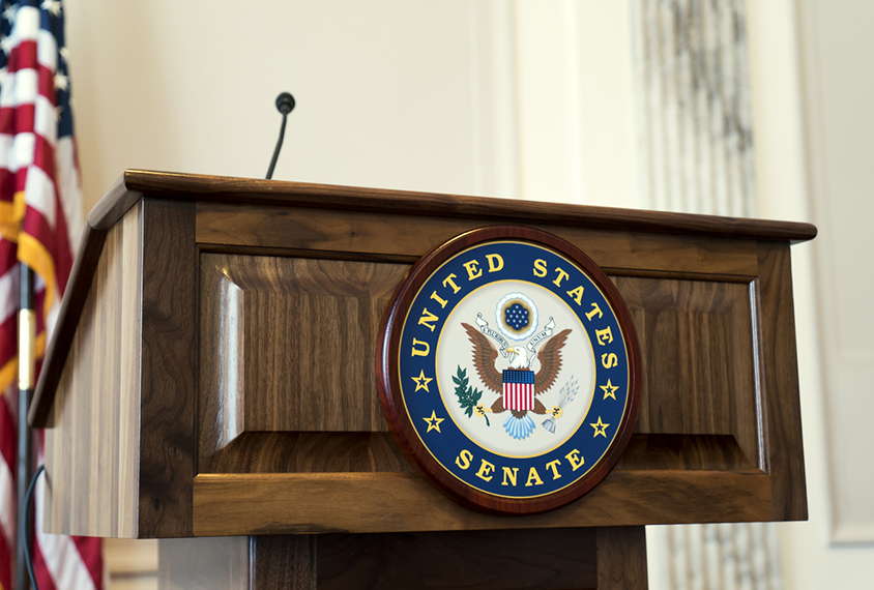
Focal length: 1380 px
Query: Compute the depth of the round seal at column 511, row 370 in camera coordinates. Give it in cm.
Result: ~156.1 centimetres.
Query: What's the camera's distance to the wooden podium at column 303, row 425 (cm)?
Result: ~149.8 centimetres.
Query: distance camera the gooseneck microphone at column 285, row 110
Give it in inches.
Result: ~80.1 inches.
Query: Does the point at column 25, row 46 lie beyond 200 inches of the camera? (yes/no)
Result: No.
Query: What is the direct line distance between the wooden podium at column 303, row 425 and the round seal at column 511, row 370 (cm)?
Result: ~24.4 centimetres.
